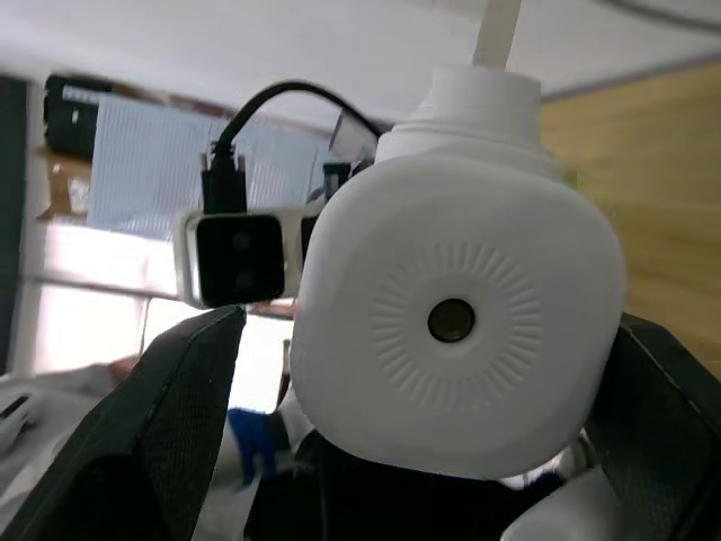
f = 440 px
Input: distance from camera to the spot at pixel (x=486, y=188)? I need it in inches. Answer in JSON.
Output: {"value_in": 2.9}
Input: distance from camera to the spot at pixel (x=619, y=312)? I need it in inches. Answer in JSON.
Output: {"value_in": 3.0}
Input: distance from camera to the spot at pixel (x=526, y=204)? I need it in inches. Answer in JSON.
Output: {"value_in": 2.9}
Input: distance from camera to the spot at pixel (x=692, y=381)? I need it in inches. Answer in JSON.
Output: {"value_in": 2.5}
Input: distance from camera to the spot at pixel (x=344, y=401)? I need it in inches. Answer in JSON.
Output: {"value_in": 3.2}
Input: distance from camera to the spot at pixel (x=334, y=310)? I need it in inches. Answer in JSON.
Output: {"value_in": 3.1}
